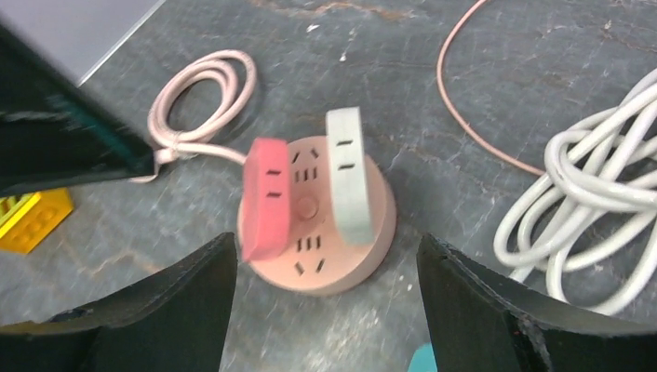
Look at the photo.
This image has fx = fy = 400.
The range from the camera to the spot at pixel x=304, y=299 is 26.1 centimetres.
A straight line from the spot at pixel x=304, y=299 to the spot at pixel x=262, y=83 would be 18.4 centimetres long.
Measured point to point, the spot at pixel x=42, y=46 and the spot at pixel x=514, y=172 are 51.2 centimetres apart.
